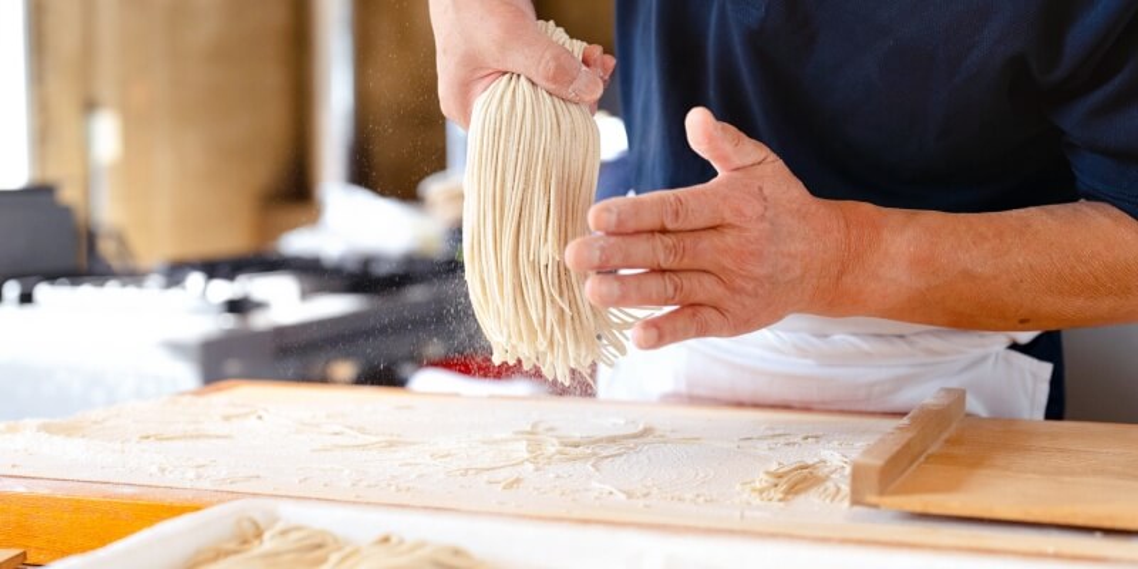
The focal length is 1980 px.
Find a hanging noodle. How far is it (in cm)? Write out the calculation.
Pixel: (534, 226)
Endpoints: (539, 22), (548, 374)
Apparent size = sqrt((548 - 539)^2 + (374 - 22)^2) = 352 px
Physical size ≈ 24.5 cm
Depth = focal length * physical size / apparent size = 1980 * 24.5 / 352 = 137.8 cm
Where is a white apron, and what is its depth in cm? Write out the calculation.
Pixel: (841, 370)
Endpoints: (602, 370), (1050, 370)
Apparent size = 1050 - 602 = 448 px
Physical size ≈ 34.6 cm
Depth = focal length * physical size / apparent size = 1980 * 34.6 / 448 = 152.9 cm
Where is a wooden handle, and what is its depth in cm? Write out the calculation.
Pixel: (905, 444)
Endpoints: (849, 495), (963, 391)
Apparent size = sqrt((963 - 849)^2 + (495 - 391)^2) = 154 px
Physical size ≈ 9.4 cm
Depth = focal length * physical size / apparent size = 1980 * 9.4 / 154 = 120.9 cm
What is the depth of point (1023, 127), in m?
1.47
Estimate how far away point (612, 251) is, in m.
1.24
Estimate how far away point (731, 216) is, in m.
1.27
